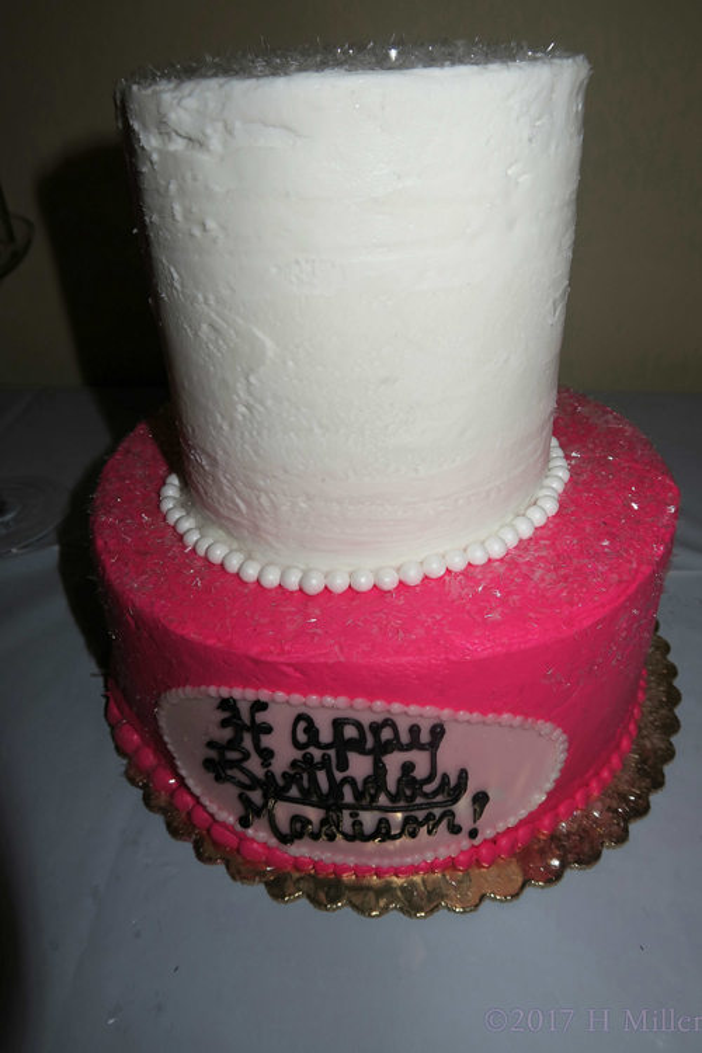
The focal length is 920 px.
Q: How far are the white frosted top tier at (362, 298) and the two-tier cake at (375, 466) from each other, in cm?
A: 6.9
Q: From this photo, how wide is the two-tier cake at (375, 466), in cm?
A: 22.8
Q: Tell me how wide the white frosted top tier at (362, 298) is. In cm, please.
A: 15.0
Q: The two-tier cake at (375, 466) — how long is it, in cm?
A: 33.6
